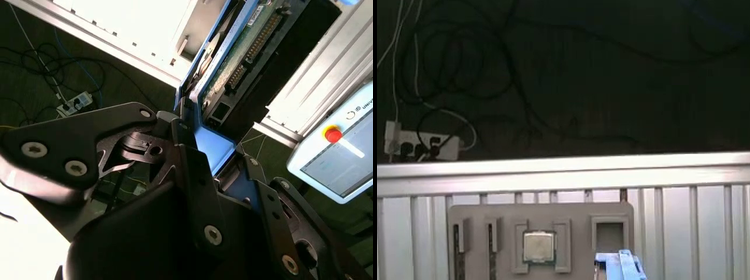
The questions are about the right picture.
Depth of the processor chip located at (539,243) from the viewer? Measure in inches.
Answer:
Its depth is about 18.3 inches.
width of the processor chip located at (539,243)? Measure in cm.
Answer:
It measures about 3.4 centimetres.
